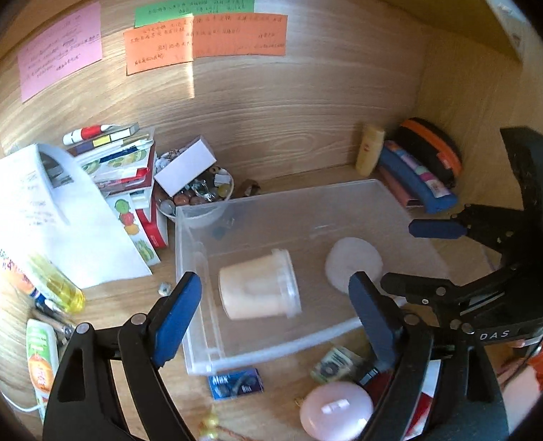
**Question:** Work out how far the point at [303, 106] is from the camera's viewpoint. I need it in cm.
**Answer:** That's 28.3 centimeters.

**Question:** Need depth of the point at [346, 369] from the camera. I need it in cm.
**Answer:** Its depth is about 16.7 centimeters.

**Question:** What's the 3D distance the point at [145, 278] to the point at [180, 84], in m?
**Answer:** Just about 0.239 meters.

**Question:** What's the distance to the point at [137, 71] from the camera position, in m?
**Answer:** Depth: 0.173 meters.

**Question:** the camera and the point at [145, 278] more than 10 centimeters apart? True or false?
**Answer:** true

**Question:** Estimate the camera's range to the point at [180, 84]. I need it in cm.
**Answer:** It's 20.8 centimeters away.

